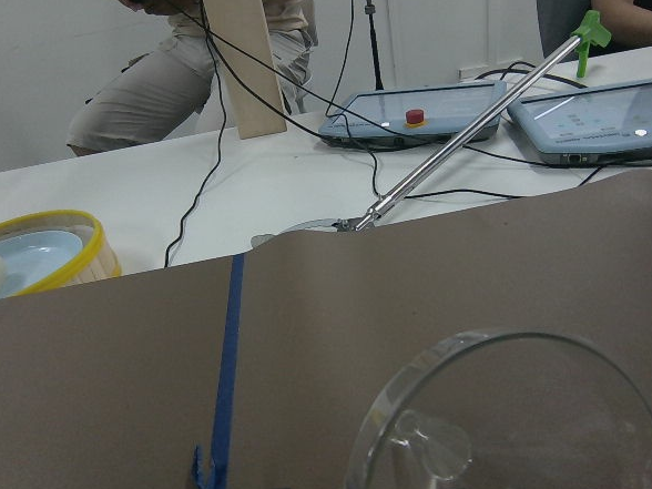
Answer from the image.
the point at (245, 348) depth (millimeters): 328
the point at (329, 479) distance from viewpoint (millimeters): 240
larger camera distance the point at (167, 67) or the point at (531, 223): point at (167, 67)
